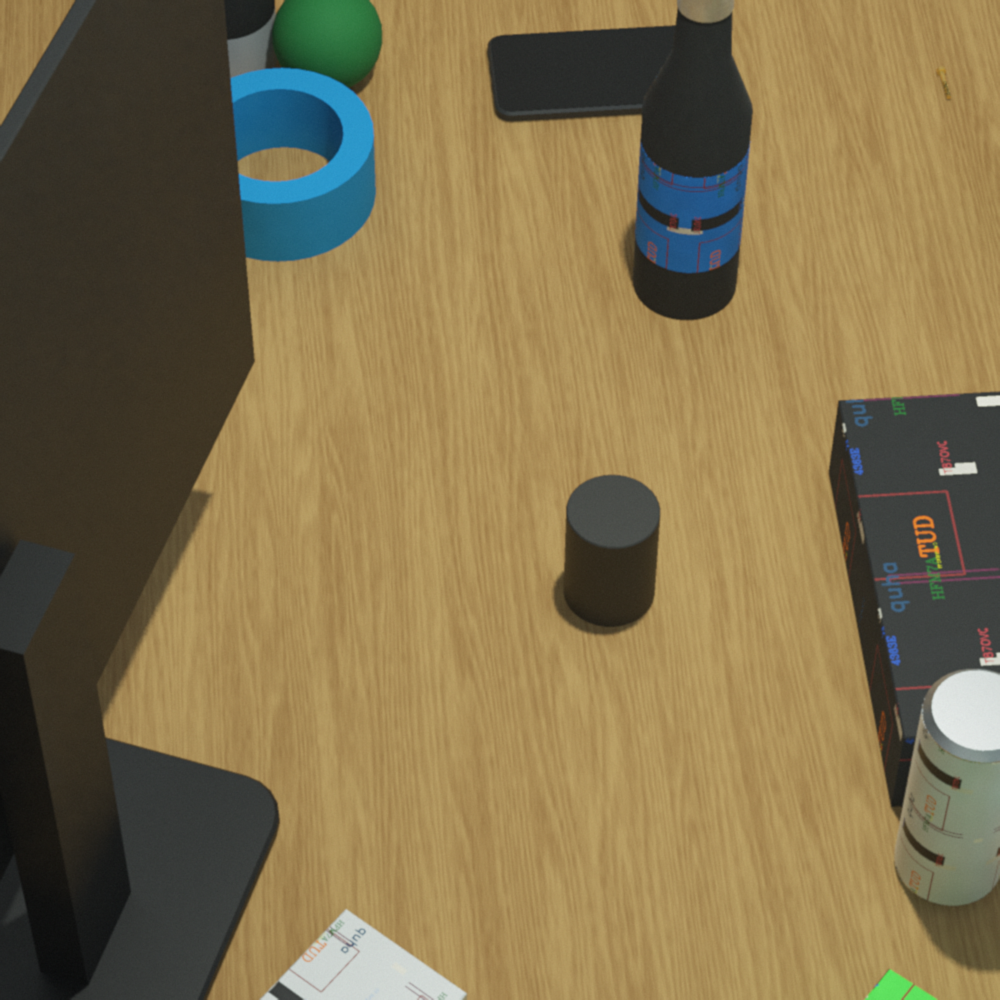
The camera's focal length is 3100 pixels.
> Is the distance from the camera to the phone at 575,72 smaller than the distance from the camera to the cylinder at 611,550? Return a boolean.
False
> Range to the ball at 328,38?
About 183 centimeters
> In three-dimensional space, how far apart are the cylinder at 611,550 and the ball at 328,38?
About 42 centimeters
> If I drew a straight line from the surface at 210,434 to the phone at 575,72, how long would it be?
About 44 centimeters
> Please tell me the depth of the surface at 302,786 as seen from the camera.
About 157 centimeters
